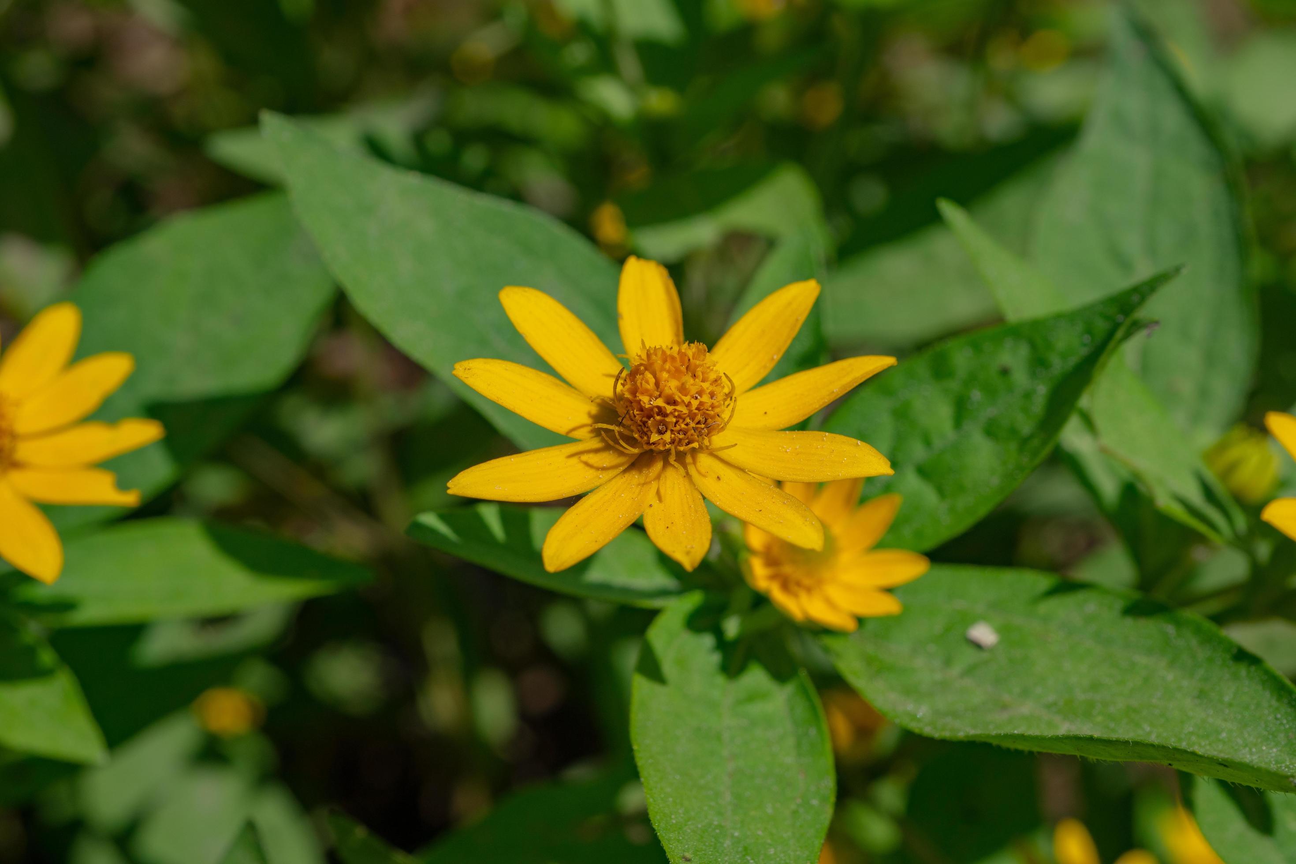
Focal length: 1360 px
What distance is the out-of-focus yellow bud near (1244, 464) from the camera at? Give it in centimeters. ~9.6 cm.
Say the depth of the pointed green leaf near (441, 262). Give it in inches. ~3.8 in.
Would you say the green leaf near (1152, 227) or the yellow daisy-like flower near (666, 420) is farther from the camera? The green leaf.
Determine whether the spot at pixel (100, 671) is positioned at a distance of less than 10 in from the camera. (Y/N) Y.
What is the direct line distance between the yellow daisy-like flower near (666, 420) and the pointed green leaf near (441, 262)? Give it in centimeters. ~2.1 cm.
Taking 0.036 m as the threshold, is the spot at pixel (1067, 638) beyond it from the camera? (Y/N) Y.
